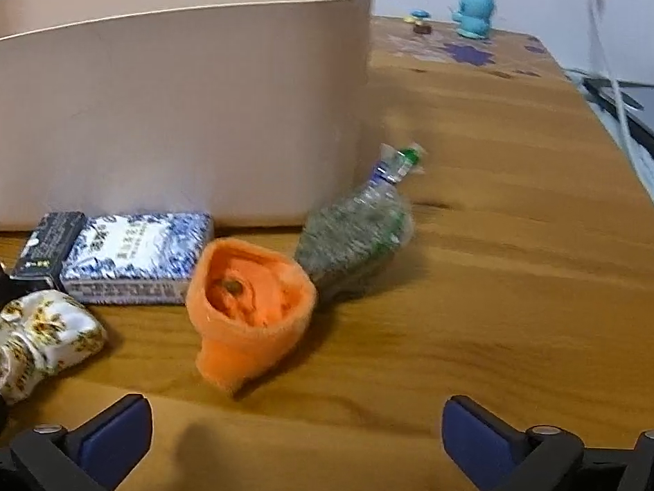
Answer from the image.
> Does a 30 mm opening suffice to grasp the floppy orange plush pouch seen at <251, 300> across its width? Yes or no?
no
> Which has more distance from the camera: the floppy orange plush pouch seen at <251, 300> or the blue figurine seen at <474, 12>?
blue figurine
